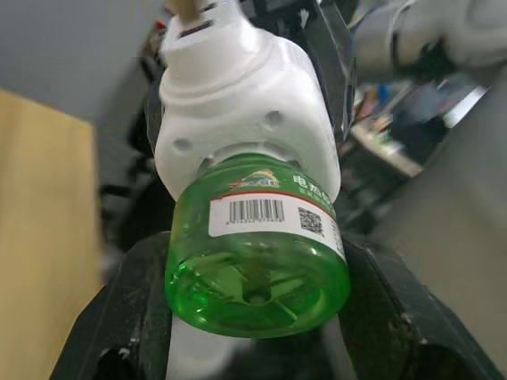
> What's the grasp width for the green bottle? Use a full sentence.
Side to side, the width of the green bottle is about 36 millimeters.
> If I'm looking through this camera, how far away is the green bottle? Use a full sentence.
The camera is separated from the green bottle by 69 millimeters.
